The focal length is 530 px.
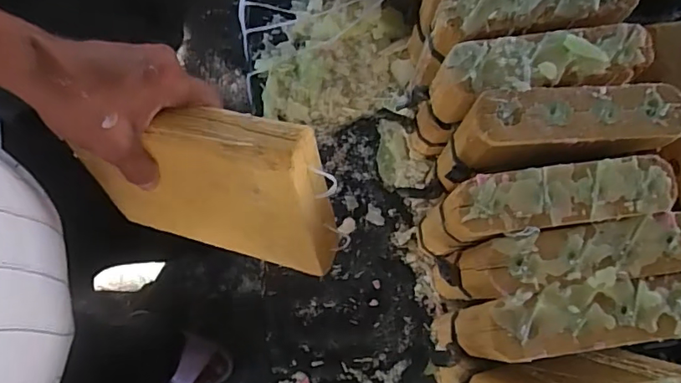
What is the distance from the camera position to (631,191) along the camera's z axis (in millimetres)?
392

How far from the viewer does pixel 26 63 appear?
1.124 ft

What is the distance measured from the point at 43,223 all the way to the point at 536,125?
354 millimetres

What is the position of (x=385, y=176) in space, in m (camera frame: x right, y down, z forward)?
(0.052, -0.017, 0.614)

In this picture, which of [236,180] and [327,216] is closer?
[236,180]

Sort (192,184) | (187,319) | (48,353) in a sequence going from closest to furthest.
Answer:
(48,353) → (192,184) → (187,319)

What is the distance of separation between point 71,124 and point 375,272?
0.349m

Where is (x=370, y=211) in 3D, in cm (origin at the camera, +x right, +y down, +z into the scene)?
(3.4, 2.2, 60.5)

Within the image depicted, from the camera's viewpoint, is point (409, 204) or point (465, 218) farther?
point (409, 204)

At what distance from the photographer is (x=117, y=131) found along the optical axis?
363 mm

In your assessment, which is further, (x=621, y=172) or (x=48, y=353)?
(x=621, y=172)

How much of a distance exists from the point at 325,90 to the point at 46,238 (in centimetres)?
35.9

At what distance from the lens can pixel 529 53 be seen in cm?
41.5

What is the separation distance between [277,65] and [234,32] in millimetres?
976

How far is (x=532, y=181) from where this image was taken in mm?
394

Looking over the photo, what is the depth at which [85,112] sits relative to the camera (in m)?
0.352

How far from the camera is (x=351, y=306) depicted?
1.914 ft

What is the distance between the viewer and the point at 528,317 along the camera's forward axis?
0.376 metres

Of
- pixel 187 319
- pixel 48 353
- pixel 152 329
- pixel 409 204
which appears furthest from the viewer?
pixel 187 319

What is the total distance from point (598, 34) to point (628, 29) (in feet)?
0.083

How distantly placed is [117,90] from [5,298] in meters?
0.145

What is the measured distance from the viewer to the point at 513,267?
0.383m

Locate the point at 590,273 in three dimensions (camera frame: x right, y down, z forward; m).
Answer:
(0.181, 0.060, 0.384)
